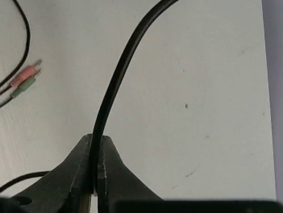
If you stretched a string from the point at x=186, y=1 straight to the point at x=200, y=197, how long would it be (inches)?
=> About 12.5 inches, straight-line.
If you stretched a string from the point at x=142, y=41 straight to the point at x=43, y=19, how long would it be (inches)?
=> About 5.6 inches, straight-line.
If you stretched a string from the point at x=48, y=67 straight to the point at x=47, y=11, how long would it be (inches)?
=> About 2.6 inches, straight-line.
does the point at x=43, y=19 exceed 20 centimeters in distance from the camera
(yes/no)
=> yes
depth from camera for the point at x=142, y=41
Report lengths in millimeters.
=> The camera is 442 millimeters from the point at x=142, y=41.
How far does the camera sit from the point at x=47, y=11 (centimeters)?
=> I'd say 35.7 centimeters.
